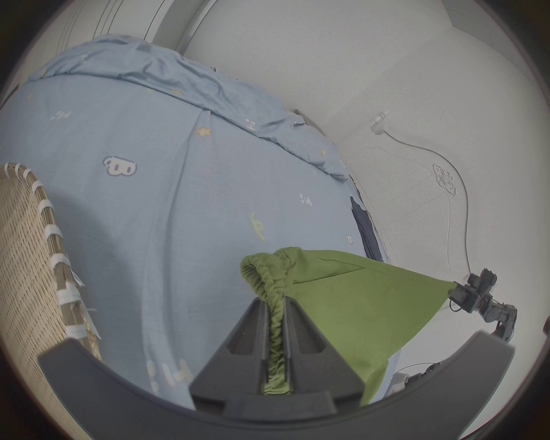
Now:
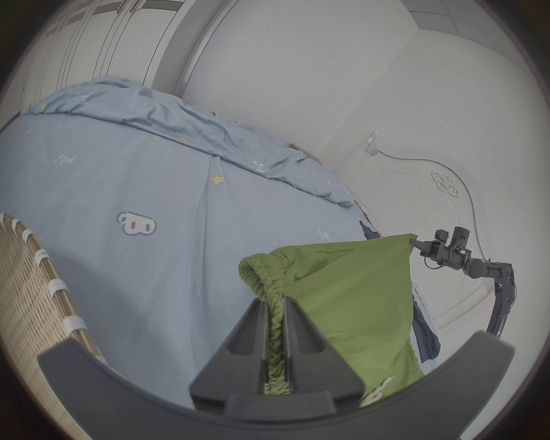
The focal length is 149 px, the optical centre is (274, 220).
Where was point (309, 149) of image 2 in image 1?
[313, 117]
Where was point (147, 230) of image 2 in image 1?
[128, 172]
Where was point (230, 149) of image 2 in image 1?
[223, 105]
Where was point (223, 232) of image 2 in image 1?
[199, 179]
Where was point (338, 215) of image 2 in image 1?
[328, 186]
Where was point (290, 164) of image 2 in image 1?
[284, 126]
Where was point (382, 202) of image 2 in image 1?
[378, 183]
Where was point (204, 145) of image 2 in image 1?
[196, 99]
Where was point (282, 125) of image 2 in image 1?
[289, 89]
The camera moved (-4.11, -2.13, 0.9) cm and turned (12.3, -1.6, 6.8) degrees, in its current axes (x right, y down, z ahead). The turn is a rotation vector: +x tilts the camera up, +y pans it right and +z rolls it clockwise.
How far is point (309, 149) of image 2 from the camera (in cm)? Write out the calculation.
Same point in image 1: (313, 117)
Lens distortion: too large to triangulate
Estimated depth ≈ 157.8 cm
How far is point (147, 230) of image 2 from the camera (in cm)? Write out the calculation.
Same point in image 1: (128, 172)
Lens distortion: too large to triangulate
Estimated depth ≈ 14.9 cm
